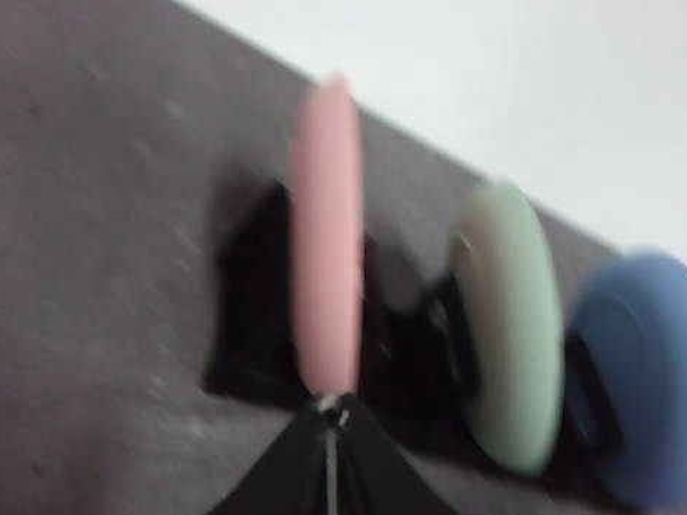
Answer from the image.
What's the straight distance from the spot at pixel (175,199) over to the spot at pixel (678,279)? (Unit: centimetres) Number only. 35.1
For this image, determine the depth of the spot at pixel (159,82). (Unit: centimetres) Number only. 56.1
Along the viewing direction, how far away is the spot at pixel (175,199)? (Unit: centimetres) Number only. 47.7
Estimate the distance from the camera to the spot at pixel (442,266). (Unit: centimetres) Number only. 65.4
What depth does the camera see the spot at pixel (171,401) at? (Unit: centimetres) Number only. 36.8
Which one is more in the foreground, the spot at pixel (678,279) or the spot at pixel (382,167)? spot at pixel (678,279)
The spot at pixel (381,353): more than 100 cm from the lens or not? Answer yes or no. no
